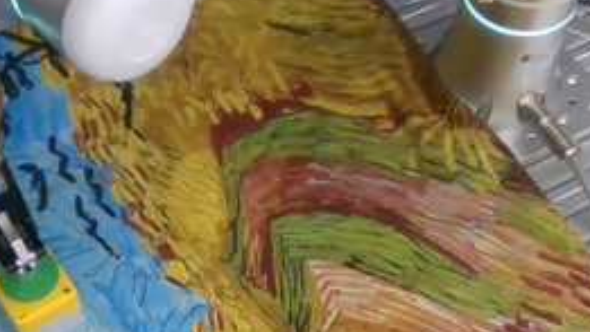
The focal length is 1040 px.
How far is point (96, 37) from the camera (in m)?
0.661
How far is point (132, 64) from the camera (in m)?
0.694
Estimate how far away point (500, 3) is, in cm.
107.8
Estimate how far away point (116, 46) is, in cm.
67.2
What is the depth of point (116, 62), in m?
0.683
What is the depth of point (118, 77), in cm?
69.9
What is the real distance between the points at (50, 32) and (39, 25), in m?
0.016
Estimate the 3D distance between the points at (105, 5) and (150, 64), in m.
0.067
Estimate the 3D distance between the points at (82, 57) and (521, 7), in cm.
56.7
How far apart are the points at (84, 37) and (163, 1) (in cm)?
5.7
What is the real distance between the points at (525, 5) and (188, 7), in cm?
49.7
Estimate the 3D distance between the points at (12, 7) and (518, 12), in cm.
57.8
